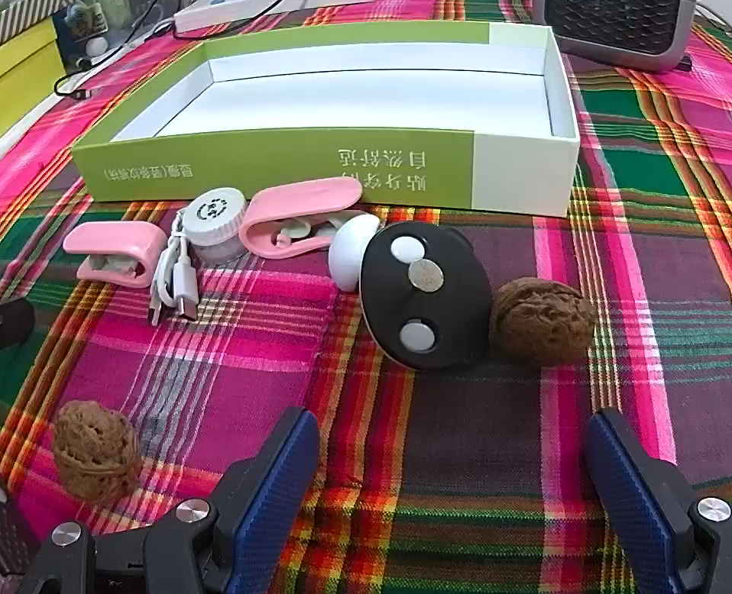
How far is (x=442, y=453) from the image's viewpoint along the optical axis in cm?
11.7

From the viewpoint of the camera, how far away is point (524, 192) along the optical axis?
165 mm

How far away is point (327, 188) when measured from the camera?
0.162 meters

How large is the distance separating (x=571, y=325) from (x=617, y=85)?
0.727 ft

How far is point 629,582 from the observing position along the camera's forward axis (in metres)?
0.083

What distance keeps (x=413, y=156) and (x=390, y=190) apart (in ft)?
0.062

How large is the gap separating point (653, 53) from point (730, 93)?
2.90 inches

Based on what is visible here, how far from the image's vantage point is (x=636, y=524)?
0.234 feet

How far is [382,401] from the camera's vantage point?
0.130 m

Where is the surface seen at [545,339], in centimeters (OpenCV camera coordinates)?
(4.5, 1.1, 11.3)

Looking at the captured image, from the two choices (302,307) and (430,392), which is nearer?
(430,392)

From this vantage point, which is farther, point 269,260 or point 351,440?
point 269,260

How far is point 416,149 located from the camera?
0.162 m

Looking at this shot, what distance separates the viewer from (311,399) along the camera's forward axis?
0.438ft

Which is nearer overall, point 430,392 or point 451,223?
point 430,392

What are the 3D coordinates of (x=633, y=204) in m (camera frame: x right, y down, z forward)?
(0.109, -0.039, 0.169)

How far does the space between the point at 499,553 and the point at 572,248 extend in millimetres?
110

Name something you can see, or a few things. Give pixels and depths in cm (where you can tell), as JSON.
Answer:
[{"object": "white round cap", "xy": [215, 223], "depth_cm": 16.7}, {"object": "empty green-and-white box", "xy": [269, 165], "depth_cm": 18.1}, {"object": "white USB cable", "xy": [176, 281]}]
